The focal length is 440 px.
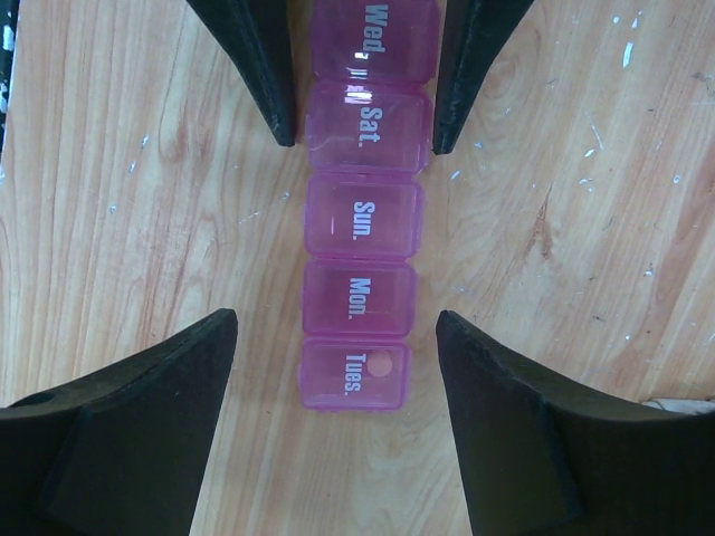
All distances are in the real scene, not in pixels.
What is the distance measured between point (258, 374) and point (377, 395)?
1.99 inches

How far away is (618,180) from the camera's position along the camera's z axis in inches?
6.81

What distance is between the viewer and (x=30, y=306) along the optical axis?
163 millimetres

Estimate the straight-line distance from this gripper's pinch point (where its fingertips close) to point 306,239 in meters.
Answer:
0.03

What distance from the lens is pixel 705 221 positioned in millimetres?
180

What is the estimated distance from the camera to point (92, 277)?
0.16 metres

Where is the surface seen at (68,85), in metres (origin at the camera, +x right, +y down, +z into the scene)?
(-0.099, -0.062, 0.149)

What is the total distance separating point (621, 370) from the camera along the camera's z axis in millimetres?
191

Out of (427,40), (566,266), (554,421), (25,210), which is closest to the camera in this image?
(554,421)

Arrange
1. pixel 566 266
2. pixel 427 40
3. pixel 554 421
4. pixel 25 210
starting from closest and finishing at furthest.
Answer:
pixel 554 421 → pixel 427 40 → pixel 25 210 → pixel 566 266

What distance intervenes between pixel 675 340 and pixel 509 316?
0.08 m

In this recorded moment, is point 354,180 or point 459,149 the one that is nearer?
point 354,180

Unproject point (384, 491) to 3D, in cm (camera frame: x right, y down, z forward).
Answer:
(1.4, 10.2, 19.3)

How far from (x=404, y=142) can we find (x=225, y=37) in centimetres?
6.1

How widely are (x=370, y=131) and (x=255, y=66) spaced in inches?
1.59

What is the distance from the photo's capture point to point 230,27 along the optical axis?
0.343ft

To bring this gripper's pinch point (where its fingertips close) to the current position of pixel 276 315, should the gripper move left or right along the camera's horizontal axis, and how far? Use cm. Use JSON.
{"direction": "left", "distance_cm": 2.4}

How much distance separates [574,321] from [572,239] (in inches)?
1.40

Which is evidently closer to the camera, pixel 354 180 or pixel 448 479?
pixel 354 180

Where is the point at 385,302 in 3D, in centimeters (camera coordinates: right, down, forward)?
(1.1, 1.3, 15.1)

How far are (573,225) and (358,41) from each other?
0.11 metres

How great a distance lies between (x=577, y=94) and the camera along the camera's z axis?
0.540ft

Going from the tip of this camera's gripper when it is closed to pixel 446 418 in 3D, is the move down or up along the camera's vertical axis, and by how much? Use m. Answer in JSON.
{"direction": "down", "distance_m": 0.047}

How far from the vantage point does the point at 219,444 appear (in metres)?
0.18

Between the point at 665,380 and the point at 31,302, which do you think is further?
the point at 665,380

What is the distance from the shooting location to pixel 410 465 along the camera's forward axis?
19.2cm

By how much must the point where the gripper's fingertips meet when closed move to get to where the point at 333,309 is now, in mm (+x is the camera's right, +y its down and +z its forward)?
(-1, -4, 1)
